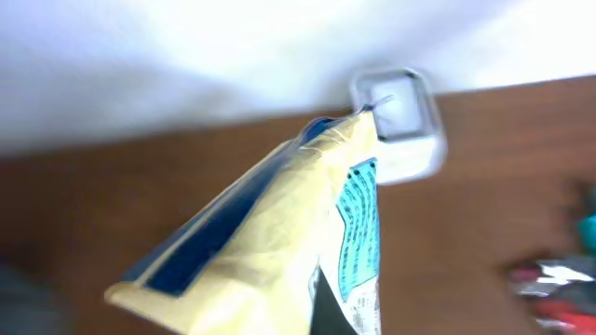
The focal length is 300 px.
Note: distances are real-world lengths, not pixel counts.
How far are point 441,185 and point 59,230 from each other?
52.7 cm

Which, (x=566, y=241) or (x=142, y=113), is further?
(x=142, y=113)

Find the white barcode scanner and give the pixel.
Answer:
(396, 121)

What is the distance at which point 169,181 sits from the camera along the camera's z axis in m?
0.442

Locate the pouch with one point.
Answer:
(270, 243)

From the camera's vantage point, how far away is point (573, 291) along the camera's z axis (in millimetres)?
307

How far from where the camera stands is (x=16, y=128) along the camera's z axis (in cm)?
44.2

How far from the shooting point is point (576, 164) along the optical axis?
387 mm

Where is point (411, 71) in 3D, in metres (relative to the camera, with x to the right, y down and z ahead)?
(0.142, -0.122, 0.379)

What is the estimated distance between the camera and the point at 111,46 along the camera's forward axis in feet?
1.140

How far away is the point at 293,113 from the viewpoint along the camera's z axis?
18.69 inches

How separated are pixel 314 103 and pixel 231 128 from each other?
5.35 inches

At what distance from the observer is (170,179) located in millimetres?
443

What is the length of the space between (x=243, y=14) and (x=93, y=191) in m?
0.339

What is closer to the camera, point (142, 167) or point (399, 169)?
point (399, 169)

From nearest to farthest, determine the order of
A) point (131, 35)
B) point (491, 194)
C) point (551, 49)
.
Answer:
point (131, 35), point (491, 194), point (551, 49)

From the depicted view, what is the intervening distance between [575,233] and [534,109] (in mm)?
187

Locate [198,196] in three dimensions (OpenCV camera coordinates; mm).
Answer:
(-140, 40, 424)

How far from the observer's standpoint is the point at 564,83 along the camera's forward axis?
454mm
